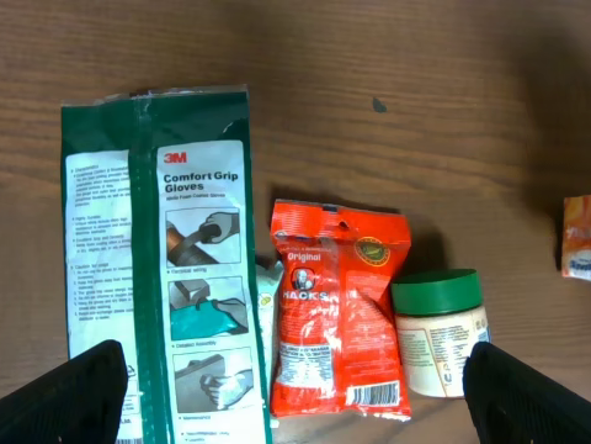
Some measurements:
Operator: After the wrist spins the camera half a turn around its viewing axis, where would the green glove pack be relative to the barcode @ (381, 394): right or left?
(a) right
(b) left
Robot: (a)
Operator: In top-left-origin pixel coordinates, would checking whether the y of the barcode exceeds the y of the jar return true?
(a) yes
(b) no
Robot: (a)
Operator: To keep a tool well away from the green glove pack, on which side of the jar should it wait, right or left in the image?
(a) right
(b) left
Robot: (a)
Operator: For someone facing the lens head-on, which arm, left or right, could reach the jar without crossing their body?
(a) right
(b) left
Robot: (b)
